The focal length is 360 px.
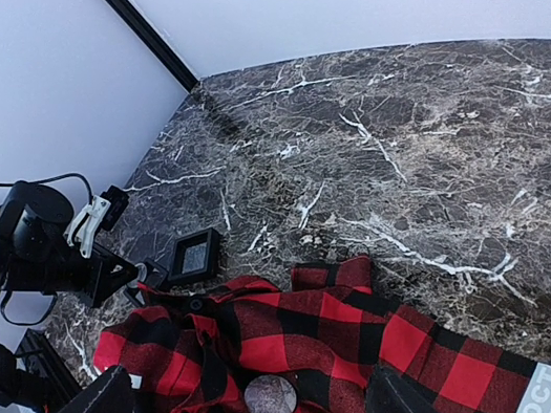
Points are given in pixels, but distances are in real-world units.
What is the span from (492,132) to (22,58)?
819 millimetres

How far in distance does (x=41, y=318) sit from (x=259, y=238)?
1.762 feet

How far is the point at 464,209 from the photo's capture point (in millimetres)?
332

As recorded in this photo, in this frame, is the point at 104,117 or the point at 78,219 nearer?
the point at 78,219

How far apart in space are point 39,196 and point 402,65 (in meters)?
0.52

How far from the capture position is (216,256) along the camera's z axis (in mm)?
463

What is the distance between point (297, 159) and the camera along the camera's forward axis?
49.9cm

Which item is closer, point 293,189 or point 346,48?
point 293,189

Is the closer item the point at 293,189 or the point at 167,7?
the point at 293,189

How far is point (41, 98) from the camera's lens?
23.90 inches

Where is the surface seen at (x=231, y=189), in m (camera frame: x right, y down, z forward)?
(-0.066, -0.026, 0.536)

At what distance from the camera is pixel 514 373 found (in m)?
0.23

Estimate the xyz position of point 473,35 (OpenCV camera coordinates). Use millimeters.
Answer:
(309, -260, 452)

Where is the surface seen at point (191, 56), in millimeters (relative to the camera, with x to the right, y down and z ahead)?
(-201, -368, 807)

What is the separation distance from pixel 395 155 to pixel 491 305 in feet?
0.70

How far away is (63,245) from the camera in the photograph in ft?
1.14

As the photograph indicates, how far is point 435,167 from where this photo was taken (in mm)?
378

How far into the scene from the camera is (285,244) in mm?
424

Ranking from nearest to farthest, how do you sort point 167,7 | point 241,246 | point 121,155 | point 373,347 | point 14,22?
1. point 373,347
2. point 241,246
3. point 14,22
4. point 167,7
5. point 121,155

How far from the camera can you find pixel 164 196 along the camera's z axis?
622 mm

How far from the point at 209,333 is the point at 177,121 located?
0.61 m

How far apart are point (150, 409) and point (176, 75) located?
31.84 inches

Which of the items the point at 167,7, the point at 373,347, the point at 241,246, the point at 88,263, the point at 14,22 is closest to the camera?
the point at 373,347
